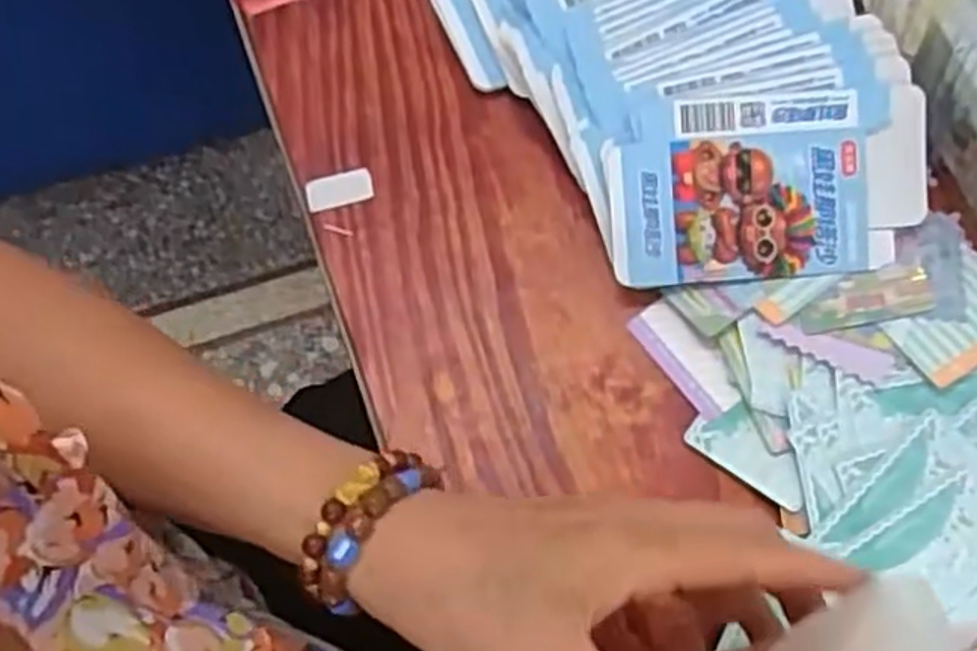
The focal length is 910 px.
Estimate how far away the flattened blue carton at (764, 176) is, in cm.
42.8
